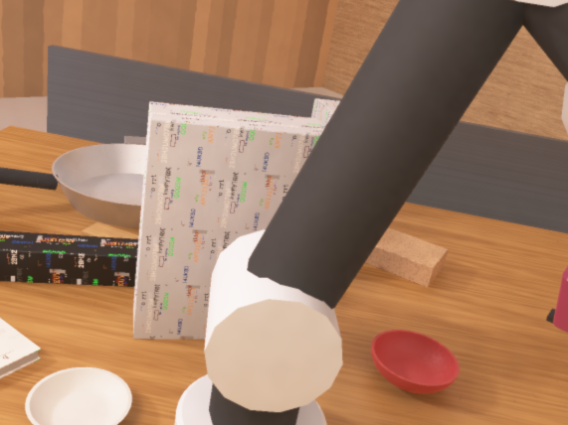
Looking at the box located at (206, 203) and the spot at (67, 177), what sits nearer the lens is the box located at (206, 203).
Of the spot at (72, 237) and the spot at (550, 20), nearest the camera position is the spot at (550, 20).
The depth at the spot at (494, 182) is 122.7 cm.
In camera coordinates, the bowl located at (414, 361) has a depth of 65.0 cm.
The distance between the camera and the spot at (109, 129) comes out to 127.6 cm.
